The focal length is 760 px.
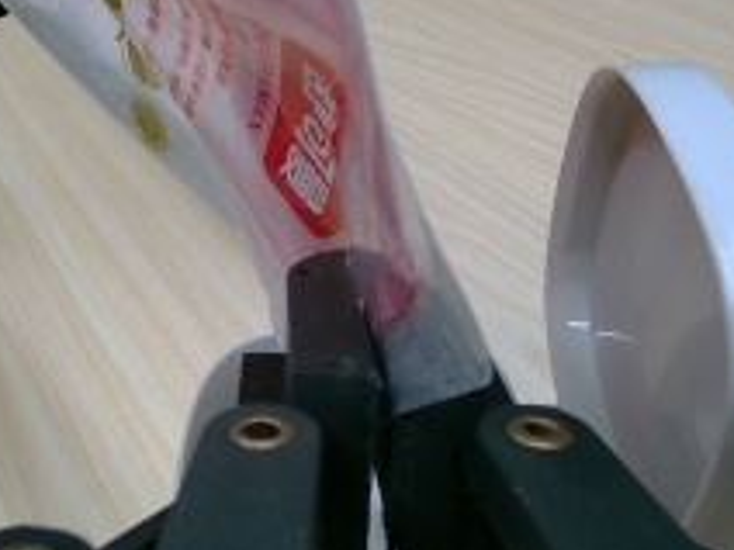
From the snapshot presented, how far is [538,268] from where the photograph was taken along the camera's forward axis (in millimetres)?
333

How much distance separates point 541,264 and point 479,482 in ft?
0.883

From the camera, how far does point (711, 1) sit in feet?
1.528

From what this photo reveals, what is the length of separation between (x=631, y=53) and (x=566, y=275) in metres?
0.319

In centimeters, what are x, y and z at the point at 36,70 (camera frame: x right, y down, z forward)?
(-23.0, -14.3, 50.2)

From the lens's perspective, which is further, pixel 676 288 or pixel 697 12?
pixel 697 12

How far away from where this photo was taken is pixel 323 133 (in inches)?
4.67

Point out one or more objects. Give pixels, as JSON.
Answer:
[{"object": "pouch", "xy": [202, 8]}]

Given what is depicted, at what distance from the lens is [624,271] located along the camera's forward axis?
0.144 metres

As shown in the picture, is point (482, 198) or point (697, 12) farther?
point (697, 12)

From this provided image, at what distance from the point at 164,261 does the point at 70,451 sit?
105 millimetres

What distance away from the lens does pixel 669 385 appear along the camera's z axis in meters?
0.128

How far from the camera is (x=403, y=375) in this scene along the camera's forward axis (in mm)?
86

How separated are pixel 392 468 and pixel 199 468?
0.024 meters

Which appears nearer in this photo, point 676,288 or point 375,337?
point 375,337

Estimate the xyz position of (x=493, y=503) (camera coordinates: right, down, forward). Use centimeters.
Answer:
(1.1, 2.1, 7.0)

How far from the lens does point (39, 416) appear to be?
301 millimetres

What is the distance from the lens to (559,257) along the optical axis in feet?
0.527
